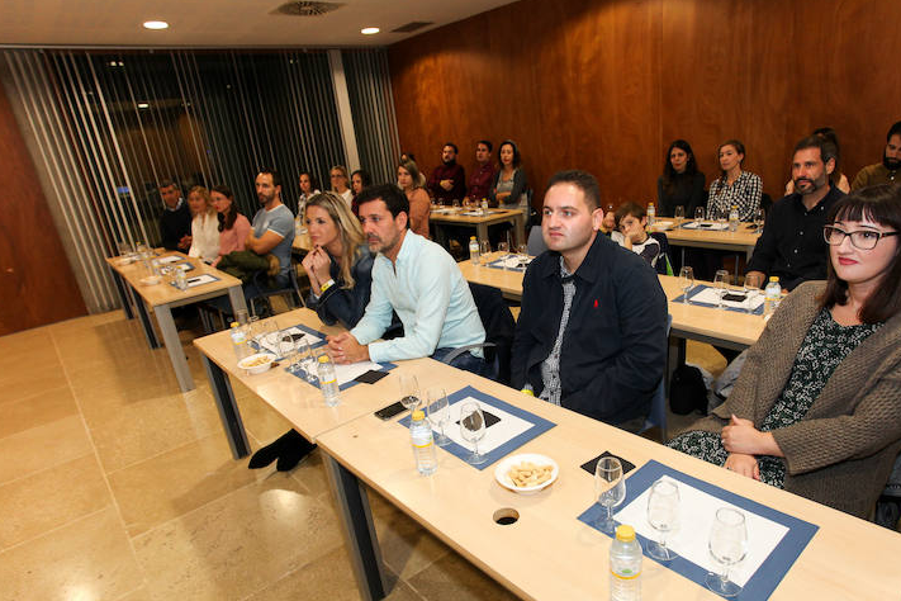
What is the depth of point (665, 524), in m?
1.284
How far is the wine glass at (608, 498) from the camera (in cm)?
138.3
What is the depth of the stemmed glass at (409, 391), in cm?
206.6
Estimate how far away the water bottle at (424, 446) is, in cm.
164.1
